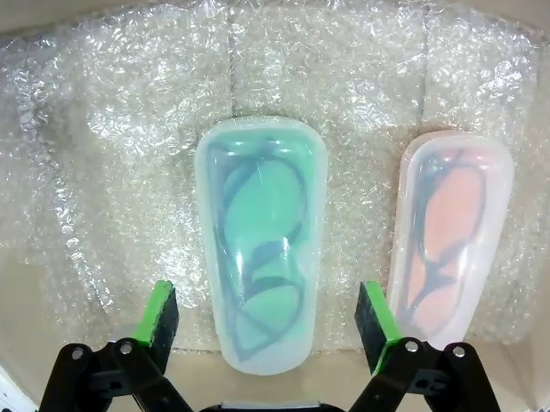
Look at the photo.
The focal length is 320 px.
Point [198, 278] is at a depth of 20.1cm.
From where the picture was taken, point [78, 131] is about 16.0cm away.
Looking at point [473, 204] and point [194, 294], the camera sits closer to point [473, 204].
